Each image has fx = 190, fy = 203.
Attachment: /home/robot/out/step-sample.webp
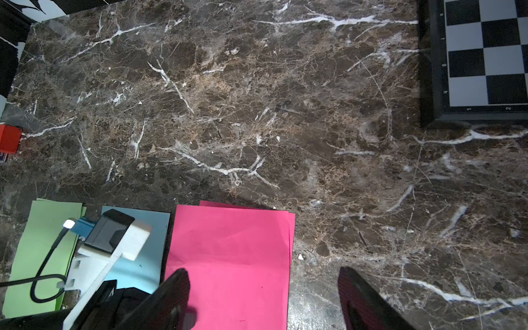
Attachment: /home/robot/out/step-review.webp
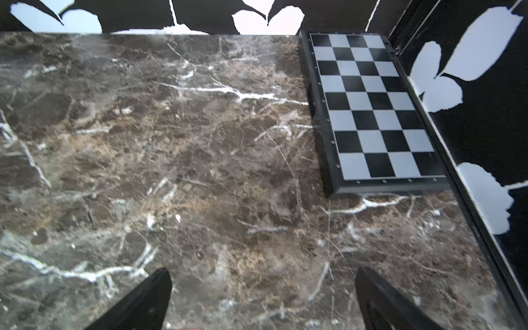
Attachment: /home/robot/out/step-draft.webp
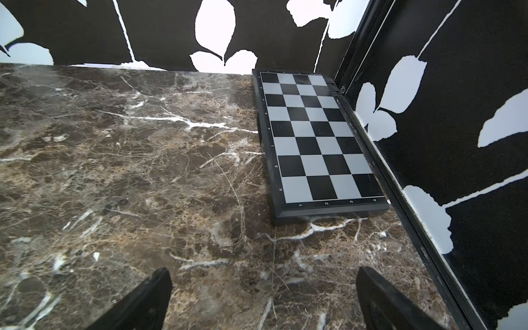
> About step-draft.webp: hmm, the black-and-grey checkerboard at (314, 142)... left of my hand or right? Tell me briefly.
right
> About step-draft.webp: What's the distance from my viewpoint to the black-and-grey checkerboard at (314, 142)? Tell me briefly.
I'd say 27.1 cm.
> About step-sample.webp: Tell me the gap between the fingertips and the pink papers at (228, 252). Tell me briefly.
It measures 14.1 cm.
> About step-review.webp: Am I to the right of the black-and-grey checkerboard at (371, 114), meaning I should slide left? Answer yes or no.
no
